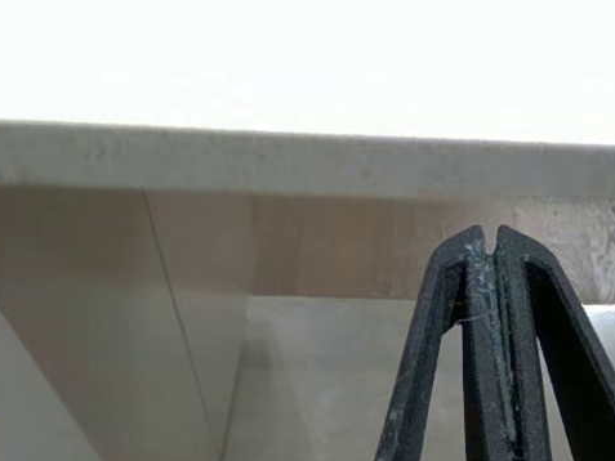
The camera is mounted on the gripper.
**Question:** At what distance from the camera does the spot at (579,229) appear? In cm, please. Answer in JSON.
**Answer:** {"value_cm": 153.8}

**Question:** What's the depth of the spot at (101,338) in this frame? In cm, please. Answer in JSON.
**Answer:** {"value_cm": 65.2}

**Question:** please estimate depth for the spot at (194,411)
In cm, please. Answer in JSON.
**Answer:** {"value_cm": 97.0}

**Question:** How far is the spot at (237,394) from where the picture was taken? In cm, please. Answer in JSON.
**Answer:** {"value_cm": 132.7}

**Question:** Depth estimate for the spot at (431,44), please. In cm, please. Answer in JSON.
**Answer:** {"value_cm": 40.2}

